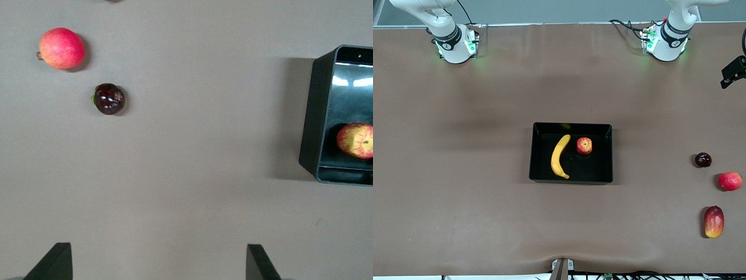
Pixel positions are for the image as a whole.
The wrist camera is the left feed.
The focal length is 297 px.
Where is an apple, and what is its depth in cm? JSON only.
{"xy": [360, 141], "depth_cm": 55.3}
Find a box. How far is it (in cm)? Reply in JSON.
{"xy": [310, 113], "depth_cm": 58.7}
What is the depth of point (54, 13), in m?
0.580
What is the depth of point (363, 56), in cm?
54.8
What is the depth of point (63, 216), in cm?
65.0
